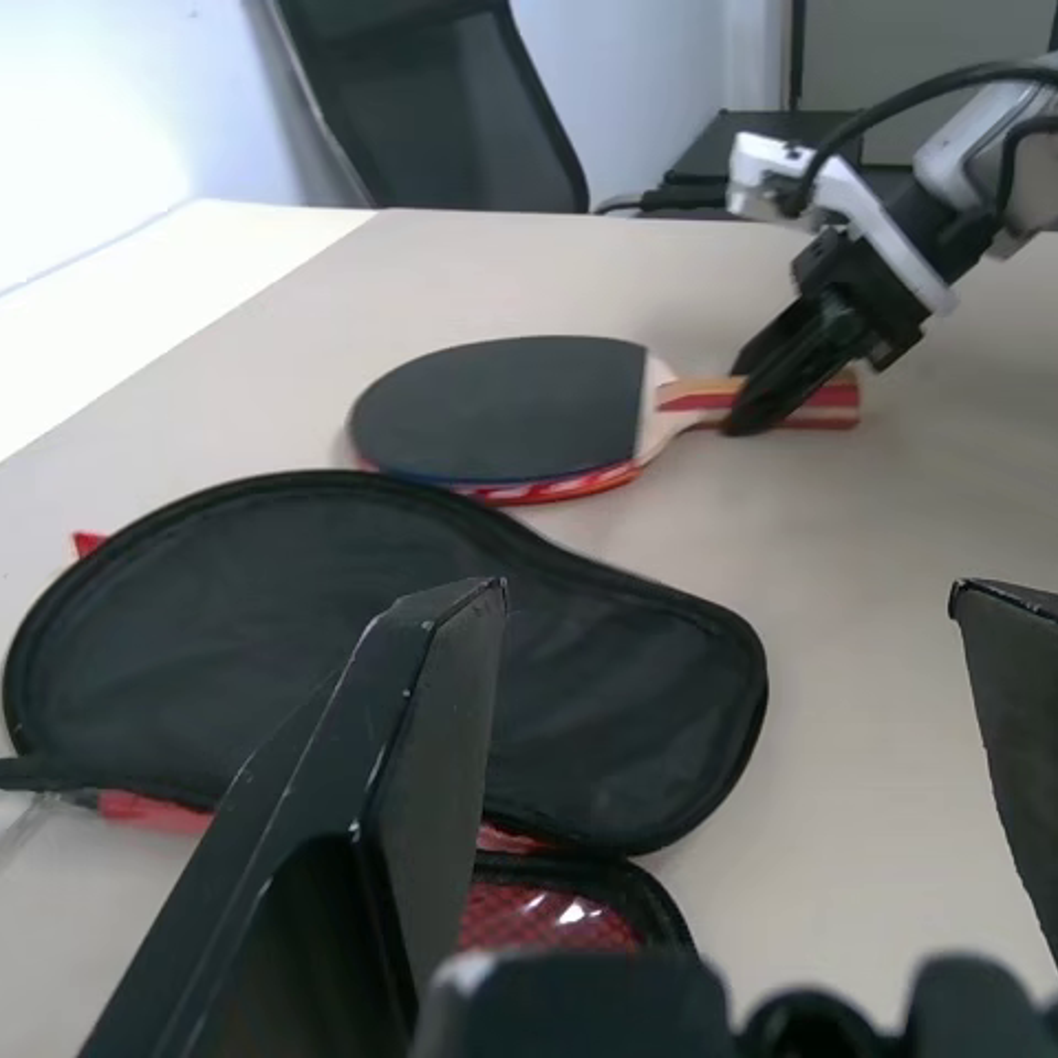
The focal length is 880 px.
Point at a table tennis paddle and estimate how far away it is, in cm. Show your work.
Position in the image: (516, 419)
Edges: (349, 420), (721, 420)
Size in the image = 721 − 349 = 372 px
Real size ≈ 18.8 cm
Distance = focal length × real size / size in the image = 880 × 18.8 / 372 = 44.5 cm
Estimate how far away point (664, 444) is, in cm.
40.6
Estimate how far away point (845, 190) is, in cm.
36.9
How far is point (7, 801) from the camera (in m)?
0.270
